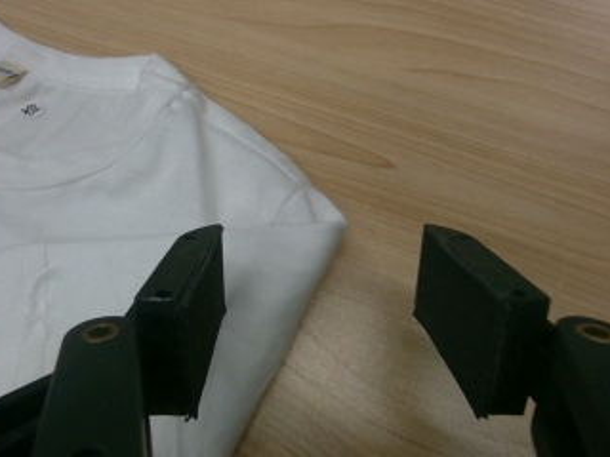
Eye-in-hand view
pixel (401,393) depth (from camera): 114 mm
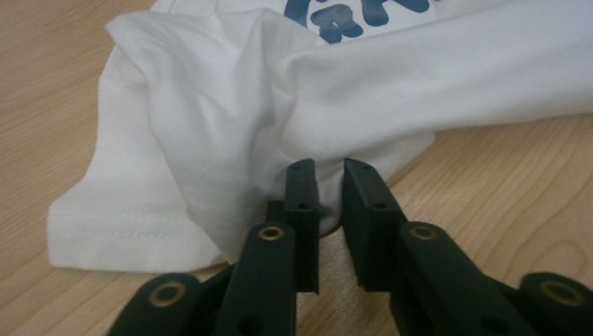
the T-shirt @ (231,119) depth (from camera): 93 mm
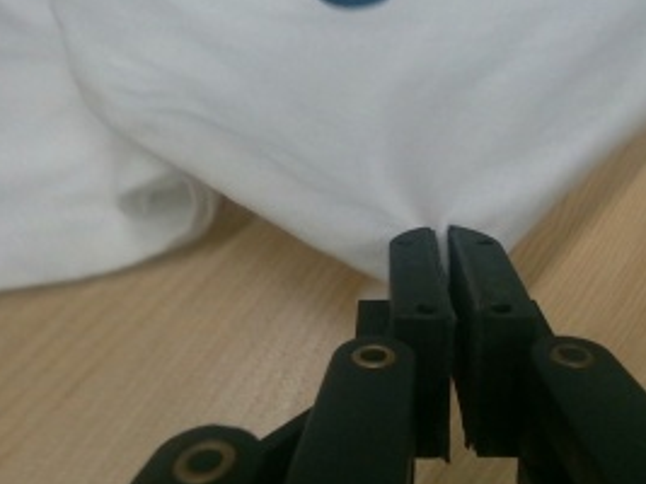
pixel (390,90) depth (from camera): 164 mm
